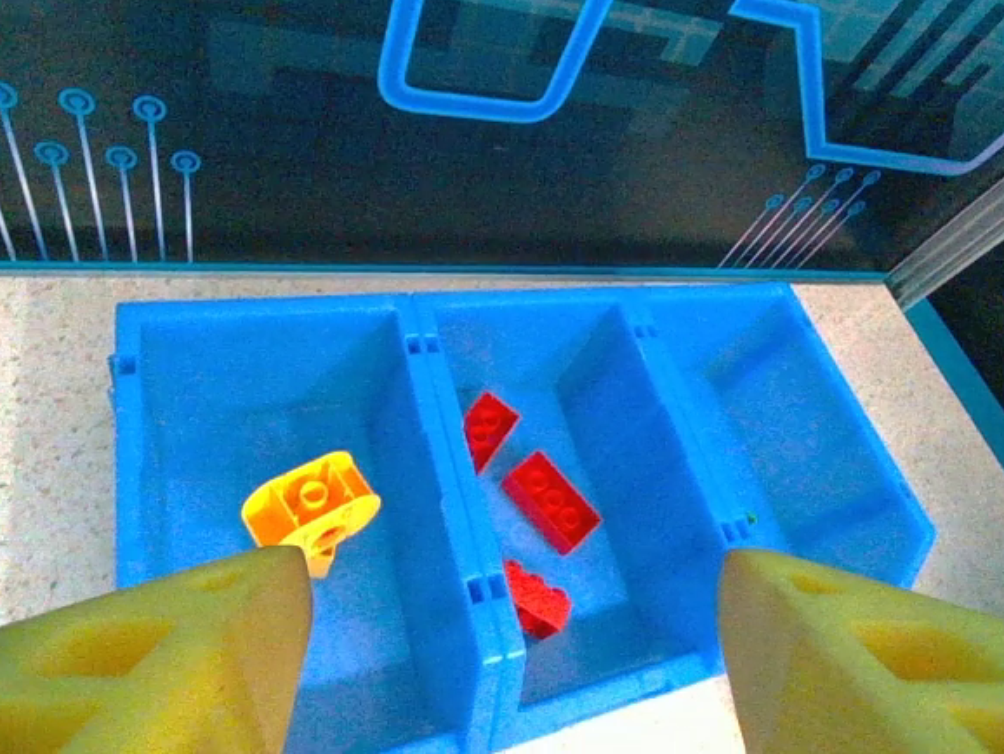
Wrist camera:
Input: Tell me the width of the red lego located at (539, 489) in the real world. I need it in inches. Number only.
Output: 1.4
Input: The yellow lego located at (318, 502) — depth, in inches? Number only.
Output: 13.3
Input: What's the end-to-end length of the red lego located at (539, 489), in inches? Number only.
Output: 2.6
